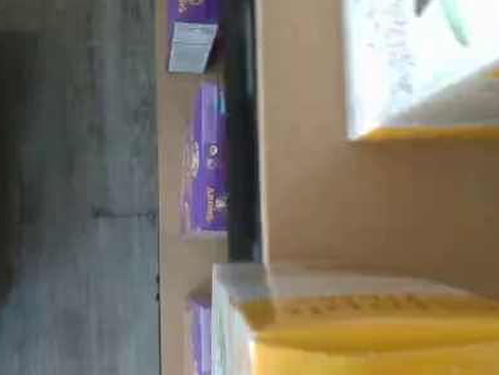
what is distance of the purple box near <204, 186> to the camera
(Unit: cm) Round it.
72 cm.
